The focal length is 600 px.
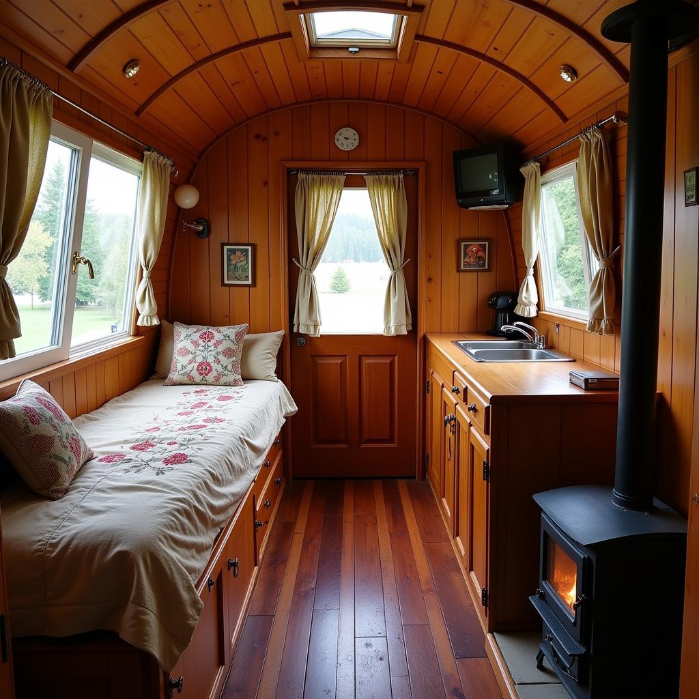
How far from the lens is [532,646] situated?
232cm

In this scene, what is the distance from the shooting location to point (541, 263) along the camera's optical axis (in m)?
3.73

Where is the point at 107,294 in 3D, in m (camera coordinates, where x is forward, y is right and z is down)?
(3.34, -1.35, -0.31)

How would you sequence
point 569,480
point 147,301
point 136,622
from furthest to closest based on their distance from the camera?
point 147,301, point 569,480, point 136,622

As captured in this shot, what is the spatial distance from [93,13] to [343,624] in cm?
266

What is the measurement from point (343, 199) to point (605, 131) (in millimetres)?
1975

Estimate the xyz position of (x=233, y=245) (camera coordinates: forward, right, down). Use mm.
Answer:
(4215, -816, -730)

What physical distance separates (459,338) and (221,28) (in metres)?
2.27

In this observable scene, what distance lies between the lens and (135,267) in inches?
141

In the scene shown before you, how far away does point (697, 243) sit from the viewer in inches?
77.7

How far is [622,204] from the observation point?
2.63m

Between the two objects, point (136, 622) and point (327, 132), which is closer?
point (136, 622)

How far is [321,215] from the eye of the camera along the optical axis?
13.8ft

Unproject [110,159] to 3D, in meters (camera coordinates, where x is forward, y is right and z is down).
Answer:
(3.09, -1.23, -0.98)

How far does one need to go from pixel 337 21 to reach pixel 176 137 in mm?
1289

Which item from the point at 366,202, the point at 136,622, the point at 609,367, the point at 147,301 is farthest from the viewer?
the point at 366,202

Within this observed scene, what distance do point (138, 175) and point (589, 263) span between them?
2.53m

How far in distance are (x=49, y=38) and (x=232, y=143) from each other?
1.95m

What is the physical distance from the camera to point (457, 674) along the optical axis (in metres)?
2.27

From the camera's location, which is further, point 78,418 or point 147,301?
point 147,301

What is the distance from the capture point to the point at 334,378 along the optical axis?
14.3 ft

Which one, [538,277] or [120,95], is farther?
[538,277]

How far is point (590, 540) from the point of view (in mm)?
1774
